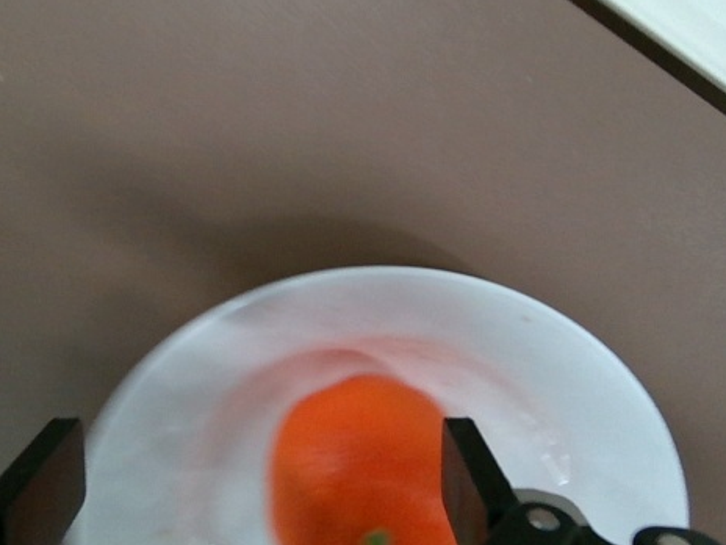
Prompt: Where in the image do you see an orange, and how far from the camera (in m)?
Response: (360,478), 0.191 m

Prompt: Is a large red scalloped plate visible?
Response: Nope

